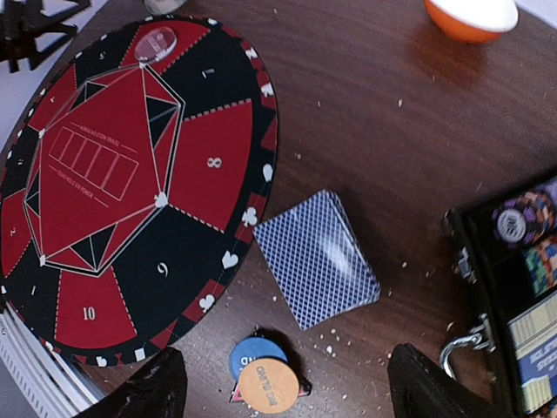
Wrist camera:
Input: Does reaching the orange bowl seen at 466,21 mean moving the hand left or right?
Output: Right.
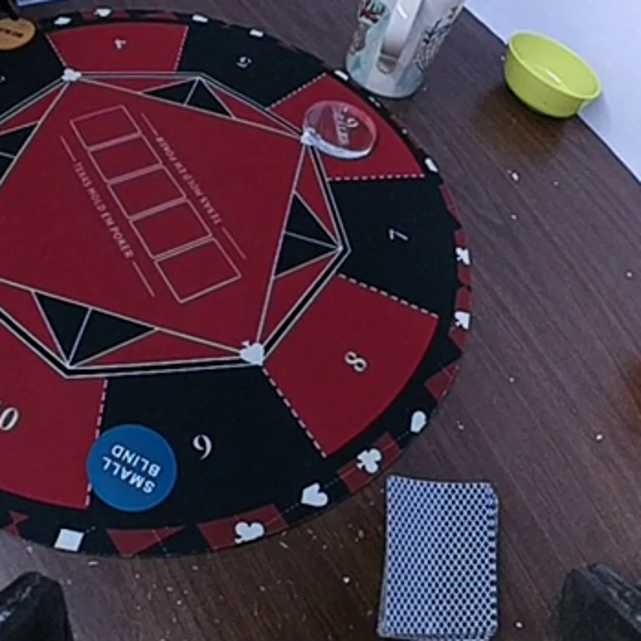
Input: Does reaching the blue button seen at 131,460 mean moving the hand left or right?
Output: Left.
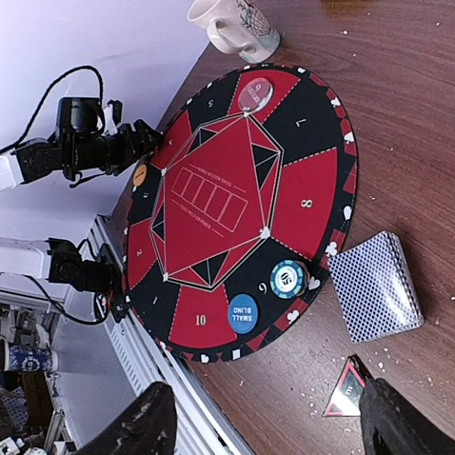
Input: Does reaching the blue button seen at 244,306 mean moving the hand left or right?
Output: Left.
